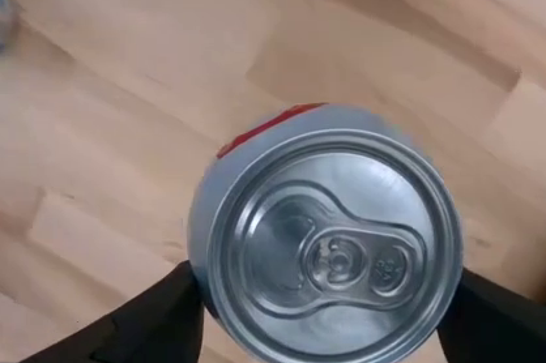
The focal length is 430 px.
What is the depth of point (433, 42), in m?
0.268
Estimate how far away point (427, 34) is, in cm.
26.7
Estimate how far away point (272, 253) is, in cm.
8.7
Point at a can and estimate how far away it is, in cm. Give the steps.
Location: (327, 226)
Edges: (207, 307), (441, 183)
Span in the image = sqrt((441 - 207)^2 + (307 - 183)^2) = 265 px
Real span: about 5.5 cm
Distance = focal length * real span / span in the image = 430 * 5.5 / 265 = 8.9 cm
